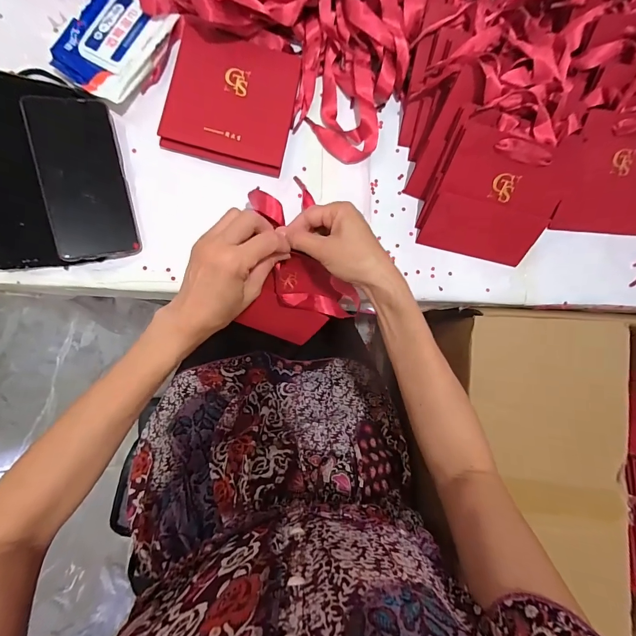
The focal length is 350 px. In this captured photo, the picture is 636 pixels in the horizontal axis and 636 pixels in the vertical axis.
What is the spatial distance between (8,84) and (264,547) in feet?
1.63

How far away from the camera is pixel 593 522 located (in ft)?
1.48

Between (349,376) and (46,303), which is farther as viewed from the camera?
(46,303)

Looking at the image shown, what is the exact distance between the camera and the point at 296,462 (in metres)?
0.42

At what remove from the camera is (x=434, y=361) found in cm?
34.2

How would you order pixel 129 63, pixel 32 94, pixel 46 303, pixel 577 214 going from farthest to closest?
pixel 46 303
pixel 577 214
pixel 129 63
pixel 32 94

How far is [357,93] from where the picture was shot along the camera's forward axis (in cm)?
42.6

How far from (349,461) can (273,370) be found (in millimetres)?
192

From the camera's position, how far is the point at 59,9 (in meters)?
0.39

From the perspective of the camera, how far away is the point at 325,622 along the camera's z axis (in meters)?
0.22

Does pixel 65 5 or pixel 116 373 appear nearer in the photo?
pixel 116 373

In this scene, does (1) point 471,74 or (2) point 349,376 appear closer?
(1) point 471,74

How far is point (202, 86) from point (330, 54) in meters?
0.16

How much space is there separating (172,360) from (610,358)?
521 mm

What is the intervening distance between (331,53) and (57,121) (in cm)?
31.3

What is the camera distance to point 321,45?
16.43 inches

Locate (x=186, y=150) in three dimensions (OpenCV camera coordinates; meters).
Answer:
(-0.152, -0.194, 0.401)

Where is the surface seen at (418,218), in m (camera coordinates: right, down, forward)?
(0.127, -0.127, 0.439)

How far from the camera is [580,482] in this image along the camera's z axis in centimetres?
47.0

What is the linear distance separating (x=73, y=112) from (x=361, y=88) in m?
0.32

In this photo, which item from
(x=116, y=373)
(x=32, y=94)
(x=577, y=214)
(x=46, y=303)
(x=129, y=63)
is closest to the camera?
(x=116, y=373)

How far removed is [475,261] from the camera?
456mm

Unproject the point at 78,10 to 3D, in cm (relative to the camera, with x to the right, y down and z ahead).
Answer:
(-27.2, -34.9, 39.4)
